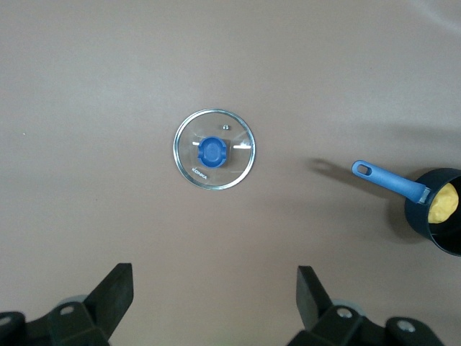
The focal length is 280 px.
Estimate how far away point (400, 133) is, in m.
0.59
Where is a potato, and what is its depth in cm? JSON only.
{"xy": [442, 203], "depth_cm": 55.7}
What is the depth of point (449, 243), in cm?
57.1
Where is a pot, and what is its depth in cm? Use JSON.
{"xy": [421, 223], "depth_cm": 55.6}
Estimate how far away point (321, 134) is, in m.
0.59
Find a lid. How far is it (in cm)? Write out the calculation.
Position in the image: (214, 149)
Edge pixels: (173, 149), (255, 149)
Size in the image = 255 - 173 = 82 px
True size ≈ 17.3 cm
Distance = focal length × true size / size in the image = 280 × 17.3 / 82 = 59.1 cm
